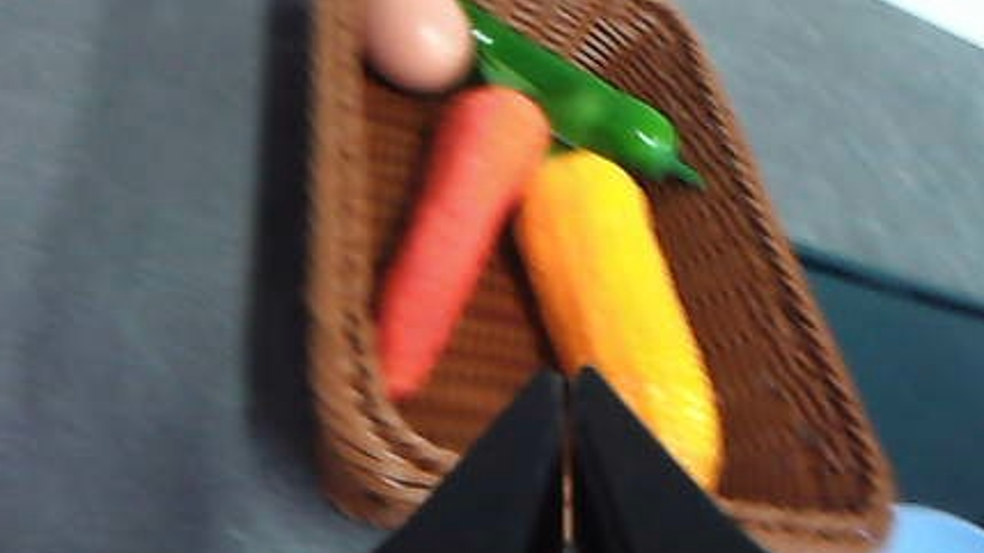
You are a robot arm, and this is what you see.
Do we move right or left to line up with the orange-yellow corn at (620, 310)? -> right
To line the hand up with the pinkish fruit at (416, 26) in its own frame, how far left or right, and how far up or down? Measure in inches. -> 2.4 in left; 1.2 in down
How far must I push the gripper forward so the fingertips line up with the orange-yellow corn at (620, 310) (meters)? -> 0.201 m
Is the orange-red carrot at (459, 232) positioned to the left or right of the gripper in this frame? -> left
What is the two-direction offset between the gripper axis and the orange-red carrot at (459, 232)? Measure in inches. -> 1.5 in left; 3.1 in down
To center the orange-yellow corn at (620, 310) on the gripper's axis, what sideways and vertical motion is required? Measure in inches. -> 0.7 in right; 4.0 in down
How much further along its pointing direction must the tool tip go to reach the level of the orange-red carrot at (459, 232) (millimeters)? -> 211 mm
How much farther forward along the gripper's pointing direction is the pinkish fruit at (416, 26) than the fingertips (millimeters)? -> 303 mm
